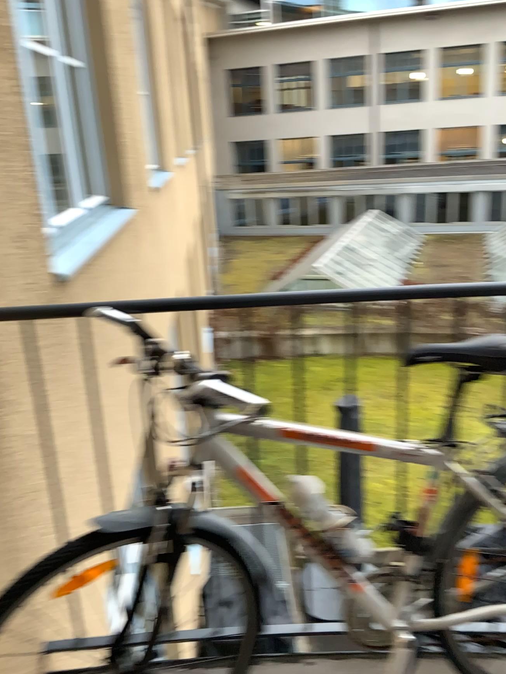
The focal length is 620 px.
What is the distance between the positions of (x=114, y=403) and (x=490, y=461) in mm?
2042

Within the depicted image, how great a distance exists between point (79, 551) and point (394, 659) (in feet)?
3.05

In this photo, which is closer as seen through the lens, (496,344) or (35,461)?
(496,344)

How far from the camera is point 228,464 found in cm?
130

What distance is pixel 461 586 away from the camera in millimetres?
1544

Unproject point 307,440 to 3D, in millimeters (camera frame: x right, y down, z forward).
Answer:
(111, 214, 1289)

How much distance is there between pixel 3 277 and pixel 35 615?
955mm

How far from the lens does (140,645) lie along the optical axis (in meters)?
1.48

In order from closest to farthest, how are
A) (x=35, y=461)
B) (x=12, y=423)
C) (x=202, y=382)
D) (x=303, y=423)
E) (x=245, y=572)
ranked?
(x=202, y=382), (x=303, y=423), (x=245, y=572), (x=12, y=423), (x=35, y=461)

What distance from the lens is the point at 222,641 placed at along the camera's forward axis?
1682mm

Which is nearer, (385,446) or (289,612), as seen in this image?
(385,446)

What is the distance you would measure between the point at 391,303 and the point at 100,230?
6.43ft

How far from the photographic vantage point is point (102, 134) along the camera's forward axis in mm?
3684

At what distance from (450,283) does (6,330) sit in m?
1.18

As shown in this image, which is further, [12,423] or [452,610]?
[12,423]

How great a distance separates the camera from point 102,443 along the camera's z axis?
2798mm

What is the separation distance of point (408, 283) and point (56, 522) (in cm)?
129

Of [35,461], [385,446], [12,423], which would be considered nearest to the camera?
[385,446]

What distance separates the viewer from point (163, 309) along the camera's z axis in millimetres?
1428

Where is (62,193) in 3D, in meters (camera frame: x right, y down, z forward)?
(-1.18, -0.89, 3.79)

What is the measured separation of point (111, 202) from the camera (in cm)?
378

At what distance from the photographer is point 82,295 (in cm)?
293

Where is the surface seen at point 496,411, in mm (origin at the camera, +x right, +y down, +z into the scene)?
(541, 166, 1390)
